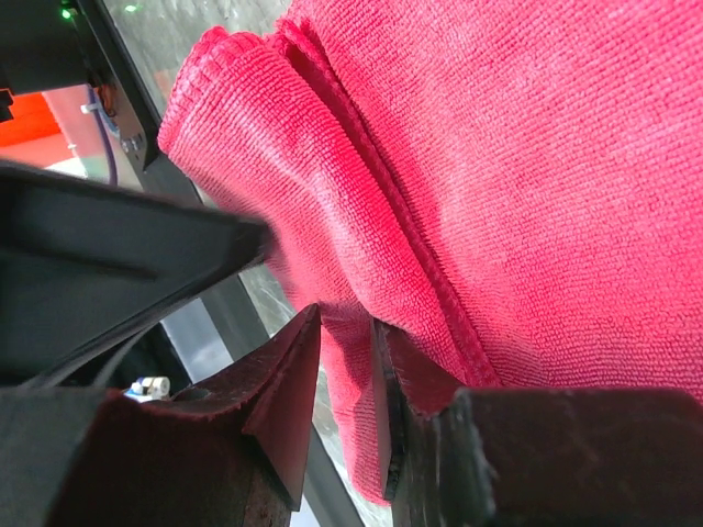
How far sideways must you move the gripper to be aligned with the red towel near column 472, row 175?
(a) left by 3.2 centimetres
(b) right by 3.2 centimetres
b
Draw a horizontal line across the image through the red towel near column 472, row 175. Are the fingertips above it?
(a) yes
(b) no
b
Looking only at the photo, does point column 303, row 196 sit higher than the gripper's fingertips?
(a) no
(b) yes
b
